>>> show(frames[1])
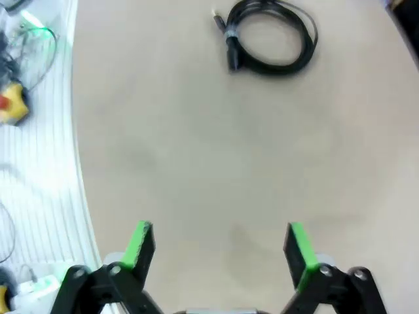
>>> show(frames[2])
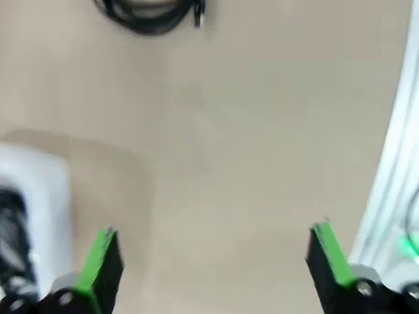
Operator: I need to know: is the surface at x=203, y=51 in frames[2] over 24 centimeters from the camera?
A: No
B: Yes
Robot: B
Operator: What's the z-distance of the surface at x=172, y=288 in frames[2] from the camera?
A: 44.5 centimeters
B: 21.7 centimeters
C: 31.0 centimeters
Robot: A
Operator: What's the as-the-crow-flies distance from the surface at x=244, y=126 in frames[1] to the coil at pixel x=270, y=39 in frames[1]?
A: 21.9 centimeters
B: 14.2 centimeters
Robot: B
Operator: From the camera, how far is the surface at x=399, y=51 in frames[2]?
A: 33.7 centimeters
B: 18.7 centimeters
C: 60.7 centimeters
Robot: A
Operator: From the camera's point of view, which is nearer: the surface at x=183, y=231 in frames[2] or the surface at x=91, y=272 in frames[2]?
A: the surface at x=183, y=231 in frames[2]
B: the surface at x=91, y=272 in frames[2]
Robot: B
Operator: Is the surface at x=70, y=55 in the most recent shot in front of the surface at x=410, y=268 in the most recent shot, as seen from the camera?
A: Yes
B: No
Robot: A
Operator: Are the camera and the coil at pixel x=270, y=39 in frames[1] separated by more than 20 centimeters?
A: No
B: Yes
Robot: B
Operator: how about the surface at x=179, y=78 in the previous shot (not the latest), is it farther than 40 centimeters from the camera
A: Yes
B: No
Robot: B
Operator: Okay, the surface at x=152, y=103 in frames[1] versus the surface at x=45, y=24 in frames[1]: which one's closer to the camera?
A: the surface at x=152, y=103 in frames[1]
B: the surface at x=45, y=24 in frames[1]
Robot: A
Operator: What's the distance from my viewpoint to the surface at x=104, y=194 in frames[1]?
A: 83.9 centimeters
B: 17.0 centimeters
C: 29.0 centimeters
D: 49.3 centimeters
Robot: C
